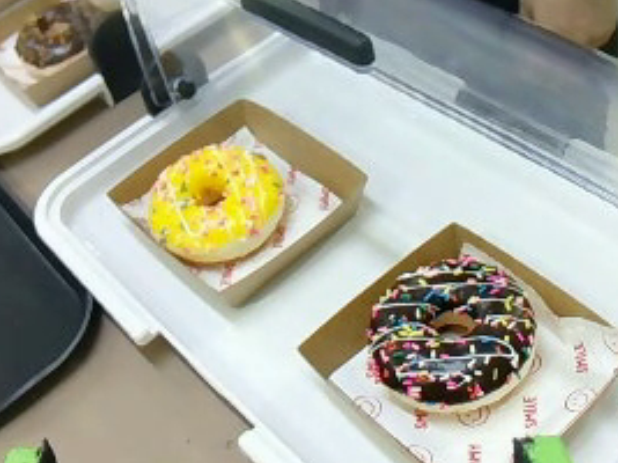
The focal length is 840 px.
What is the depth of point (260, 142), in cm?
62.5
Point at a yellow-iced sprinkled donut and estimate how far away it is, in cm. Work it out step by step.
Position in the image: (216, 202)
Opposite edges: (149, 204), (283, 204)
Apparent size = 283 - 149 = 134 px
Real size ~ 9.4 cm
Distance = focal length * real size / apparent size = 840 * 9.4 / 134 = 58.9 cm
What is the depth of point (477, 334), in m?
0.440
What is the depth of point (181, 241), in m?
0.535
